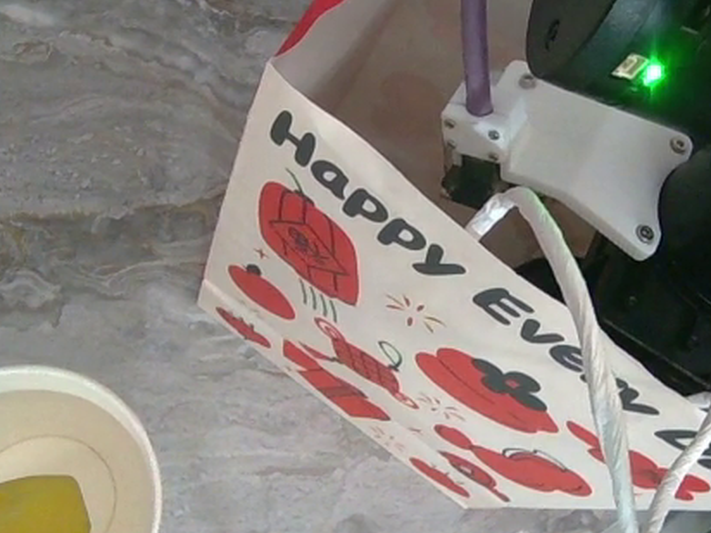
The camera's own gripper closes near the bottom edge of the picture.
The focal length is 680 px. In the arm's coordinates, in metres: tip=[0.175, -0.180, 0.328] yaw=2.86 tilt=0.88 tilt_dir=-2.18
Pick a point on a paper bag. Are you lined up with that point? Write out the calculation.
Paper bag: at (344, 266)
Spot straight below the gripper: (198, 521)
Error right in the picture ≈ 0.024 m
Error up in the picture ≈ 0.085 m
Picture right, in the arm's axes = (cos(yaw), sin(yaw)) = (cos(2.86), sin(2.86)) = (-0.961, 0.278)
Picture up, in the arm's axes = (-sin(yaw), cos(yaw)) = (-0.278, -0.961)
Move = error right × picture right + error up × picture up = 0.024 × (-0.961, 0.278) + 0.085 × (-0.278, -0.961) = (-0.047, -0.075) m
New position = tip + move = (0.175, -0.180) + (-0.047, -0.075) = (0.128, -0.255) m
Distance to move = √((-0.047)² + (-0.075)²) = 0.089 m
Lined up (within 0.02 m)? 0.089 ≥ 0.02, so no
